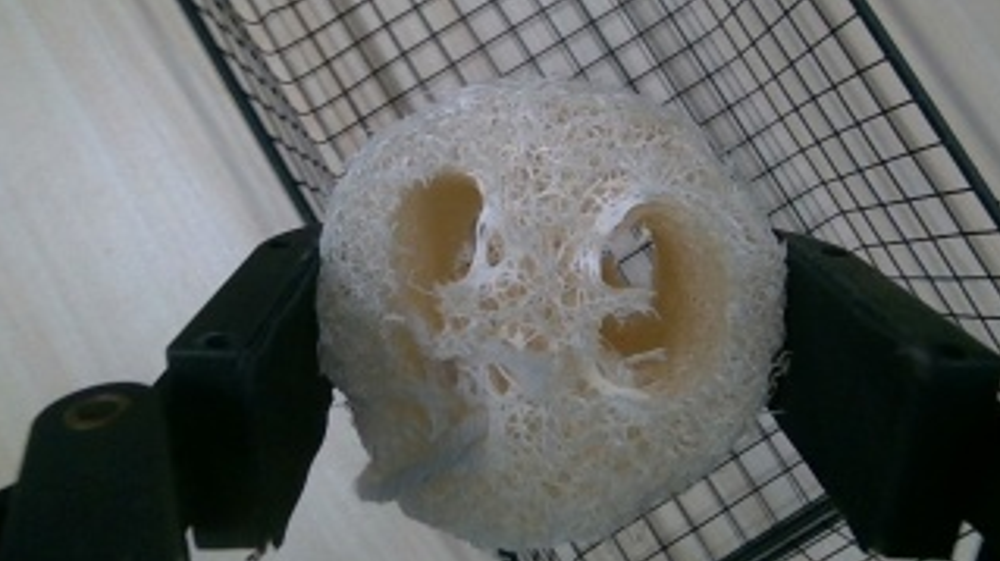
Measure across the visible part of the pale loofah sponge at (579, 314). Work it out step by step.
Actual span ≈ 5.7 cm
Edges: (321, 314), (778, 314)
Span in pixels = 778 - 321 = 457 px
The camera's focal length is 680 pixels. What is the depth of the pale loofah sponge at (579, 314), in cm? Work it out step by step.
Depth = focal length × actual span / span in pixels = 680 × 5.7 / 457 = 8.5 cm
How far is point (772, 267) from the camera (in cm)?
8.5
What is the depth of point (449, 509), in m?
0.081
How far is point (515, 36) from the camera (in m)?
0.246
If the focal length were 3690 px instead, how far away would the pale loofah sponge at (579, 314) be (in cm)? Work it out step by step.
Depth = focal length × actual span / span in pixels = 3690 × 5.7 / 457 = 46.0 cm
